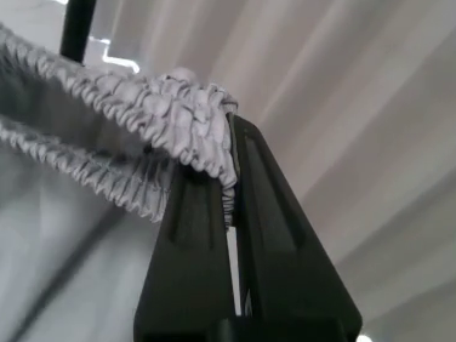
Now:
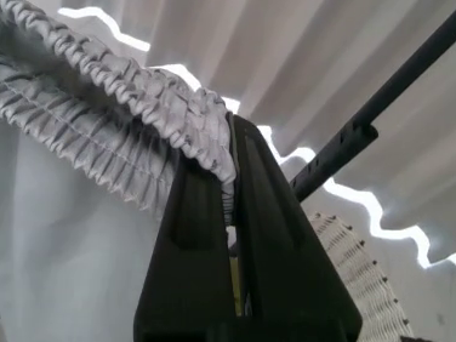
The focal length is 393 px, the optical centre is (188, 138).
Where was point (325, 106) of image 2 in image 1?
[397, 299]
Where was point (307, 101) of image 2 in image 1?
[376, 285]
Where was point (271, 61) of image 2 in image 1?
[344, 229]
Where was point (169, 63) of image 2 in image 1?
hidden
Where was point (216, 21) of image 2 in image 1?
[295, 171]
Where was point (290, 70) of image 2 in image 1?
[364, 247]
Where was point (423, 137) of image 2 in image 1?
out of view
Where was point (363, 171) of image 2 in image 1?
out of view
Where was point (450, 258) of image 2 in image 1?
out of view
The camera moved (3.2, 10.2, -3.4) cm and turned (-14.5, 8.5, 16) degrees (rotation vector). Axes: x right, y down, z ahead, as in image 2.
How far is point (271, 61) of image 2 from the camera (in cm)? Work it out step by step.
Match in image 1: (344, 229)
Lens distortion: small
Without the rotation = (344, 229) rotated by (14.5, -8.5, -16) degrees = (283, 92)
Disparity in y = 92 − 61 = 31 px
Pixels from centre = 92 − 138 = -46 px
Depth = (focal length × move down − pixels from centre × move ahead) ÷ disparity = (393 × 10.2 − (-46) × (-3.4)) ÷ 31 = (4008.6 − 156.4) ÷ 31 = 3852.2 ÷ 31 = 124.3 cm
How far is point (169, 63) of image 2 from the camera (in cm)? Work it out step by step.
Match in image 1: hidden, so can't triangulate
Depth by eye ≈ 144.1 cm
